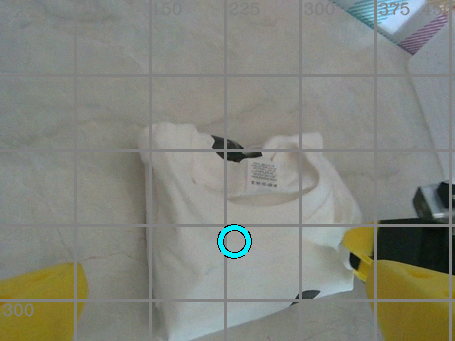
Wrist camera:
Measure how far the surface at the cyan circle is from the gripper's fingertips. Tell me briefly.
12.1 centimeters away.

